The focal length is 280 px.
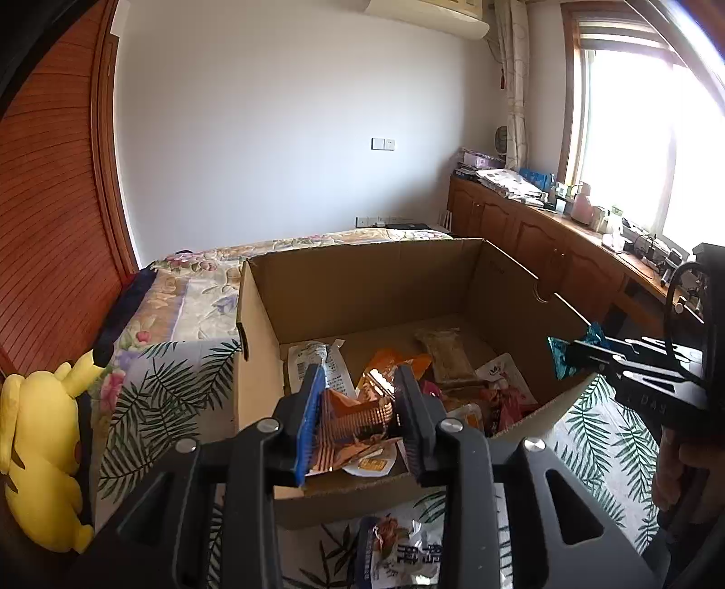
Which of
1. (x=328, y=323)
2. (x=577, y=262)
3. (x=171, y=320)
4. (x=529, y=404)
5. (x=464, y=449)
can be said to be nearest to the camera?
(x=464, y=449)

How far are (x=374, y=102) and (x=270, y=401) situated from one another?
194.0 cm

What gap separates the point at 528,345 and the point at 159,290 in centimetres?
102.6

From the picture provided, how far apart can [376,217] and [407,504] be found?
2026mm

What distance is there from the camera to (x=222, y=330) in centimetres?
70.8

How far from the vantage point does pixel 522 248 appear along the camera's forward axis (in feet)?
4.613

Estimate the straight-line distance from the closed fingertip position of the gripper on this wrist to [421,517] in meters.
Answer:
0.160

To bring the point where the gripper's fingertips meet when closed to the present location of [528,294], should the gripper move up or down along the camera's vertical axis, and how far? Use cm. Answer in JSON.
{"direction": "up", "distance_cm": 4.2}

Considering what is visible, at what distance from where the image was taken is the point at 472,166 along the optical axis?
171.6 centimetres

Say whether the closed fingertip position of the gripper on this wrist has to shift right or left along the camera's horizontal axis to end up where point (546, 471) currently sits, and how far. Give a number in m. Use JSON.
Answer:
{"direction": "right", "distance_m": 0.047}

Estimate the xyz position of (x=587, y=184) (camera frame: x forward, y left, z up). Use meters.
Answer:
(1.062, -1.262, 0.651)

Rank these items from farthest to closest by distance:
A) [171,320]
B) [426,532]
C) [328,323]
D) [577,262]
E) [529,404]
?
[577,262] > [171,320] > [328,323] > [529,404] > [426,532]

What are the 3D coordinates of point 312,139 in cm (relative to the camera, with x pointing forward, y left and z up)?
(158.8, 31.6, 105.9)

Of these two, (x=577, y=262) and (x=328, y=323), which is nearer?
(x=328, y=323)

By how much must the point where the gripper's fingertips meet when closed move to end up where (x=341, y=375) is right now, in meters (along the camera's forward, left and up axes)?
(0.149, 0.019, -0.042)

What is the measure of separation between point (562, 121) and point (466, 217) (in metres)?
1.060

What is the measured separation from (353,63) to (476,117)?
3.403ft

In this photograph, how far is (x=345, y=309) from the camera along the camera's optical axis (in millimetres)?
335

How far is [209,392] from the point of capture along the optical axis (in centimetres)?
26.7

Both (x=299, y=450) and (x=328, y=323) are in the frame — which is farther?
(x=328, y=323)

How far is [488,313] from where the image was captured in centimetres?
34.6

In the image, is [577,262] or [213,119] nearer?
[577,262]

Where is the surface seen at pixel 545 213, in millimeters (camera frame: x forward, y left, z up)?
(1212, -1002, 472)

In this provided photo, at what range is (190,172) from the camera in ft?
4.792

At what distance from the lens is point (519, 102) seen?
131.0 centimetres

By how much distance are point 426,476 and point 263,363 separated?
0.619 ft

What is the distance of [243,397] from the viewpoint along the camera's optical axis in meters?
0.143
